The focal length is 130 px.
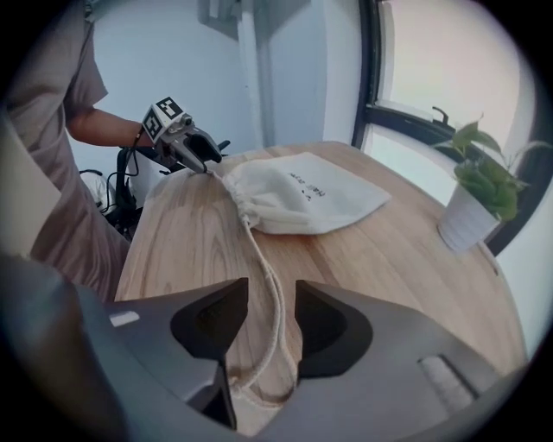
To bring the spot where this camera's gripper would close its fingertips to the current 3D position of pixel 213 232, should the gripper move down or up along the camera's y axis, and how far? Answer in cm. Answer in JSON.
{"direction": "up", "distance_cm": 3.3}

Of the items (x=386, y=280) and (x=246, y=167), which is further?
(x=246, y=167)

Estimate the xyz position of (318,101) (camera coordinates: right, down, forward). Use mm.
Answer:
(221, -608, 520)

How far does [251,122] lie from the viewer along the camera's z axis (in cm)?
101.0

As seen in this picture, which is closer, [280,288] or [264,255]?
[280,288]

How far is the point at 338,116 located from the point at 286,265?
31.12 inches

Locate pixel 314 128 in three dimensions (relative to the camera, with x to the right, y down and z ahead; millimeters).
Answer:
(222, -513, 632)

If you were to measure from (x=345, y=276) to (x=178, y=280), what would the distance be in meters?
0.199

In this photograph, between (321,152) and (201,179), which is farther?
(321,152)

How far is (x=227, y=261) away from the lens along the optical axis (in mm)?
152

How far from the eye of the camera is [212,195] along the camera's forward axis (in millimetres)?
255

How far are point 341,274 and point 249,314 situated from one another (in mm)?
106

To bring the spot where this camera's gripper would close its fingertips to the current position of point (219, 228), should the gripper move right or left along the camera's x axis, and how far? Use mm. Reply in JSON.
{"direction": "left", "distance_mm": 79}

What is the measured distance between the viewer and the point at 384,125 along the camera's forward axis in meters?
0.487

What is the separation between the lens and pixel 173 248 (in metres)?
0.167

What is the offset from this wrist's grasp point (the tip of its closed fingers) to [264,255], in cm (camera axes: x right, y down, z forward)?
(-0.6, -0.8, 4.9)

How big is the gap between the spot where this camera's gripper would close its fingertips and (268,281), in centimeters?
2.7

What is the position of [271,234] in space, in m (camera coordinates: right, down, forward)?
(-0.005, 0.021, 0.178)

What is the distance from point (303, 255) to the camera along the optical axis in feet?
0.500

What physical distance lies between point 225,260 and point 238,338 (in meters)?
0.088

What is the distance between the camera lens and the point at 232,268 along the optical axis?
5.67 inches

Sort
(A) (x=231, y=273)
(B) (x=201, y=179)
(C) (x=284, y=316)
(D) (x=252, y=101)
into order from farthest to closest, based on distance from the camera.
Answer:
1. (D) (x=252, y=101)
2. (B) (x=201, y=179)
3. (A) (x=231, y=273)
4. (C) (x=284, y=316)

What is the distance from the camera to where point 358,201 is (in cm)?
20.5

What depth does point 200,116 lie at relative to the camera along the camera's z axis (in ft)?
2.816

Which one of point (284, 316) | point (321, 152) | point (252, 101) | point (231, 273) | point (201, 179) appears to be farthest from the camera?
point (252, 101)

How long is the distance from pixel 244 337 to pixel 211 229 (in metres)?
0.151
